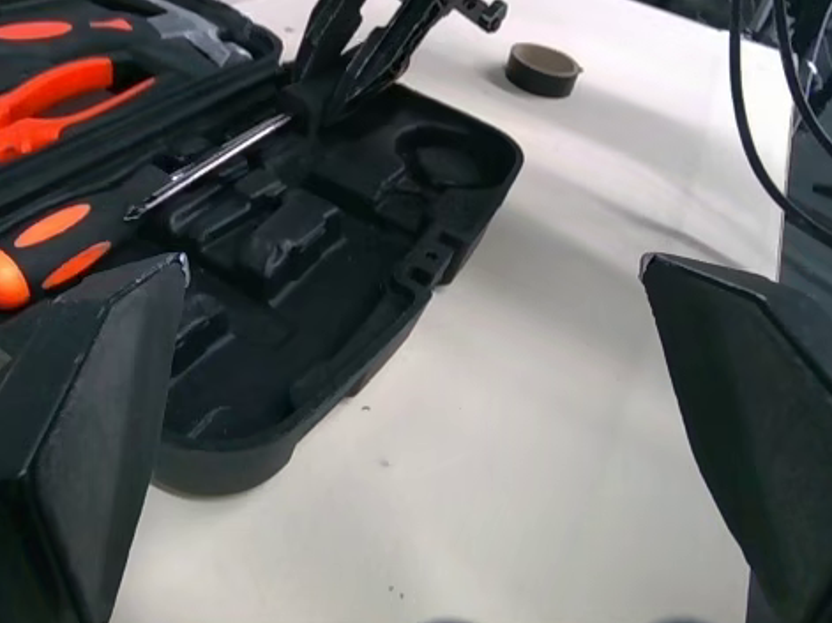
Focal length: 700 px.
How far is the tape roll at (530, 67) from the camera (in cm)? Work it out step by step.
Actual size ≈ 4.8 cm
Endpoints: (507, 59), (575, 82)
Apparent size = √((575 − 507)² + (82 − 59)²) = 72 px
Depth = focal length × actual size / apparent size = 700 × 4.8 / 72 = 46.7 cm
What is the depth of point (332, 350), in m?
0.238
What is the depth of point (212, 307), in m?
0.233
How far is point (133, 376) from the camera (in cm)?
8.0
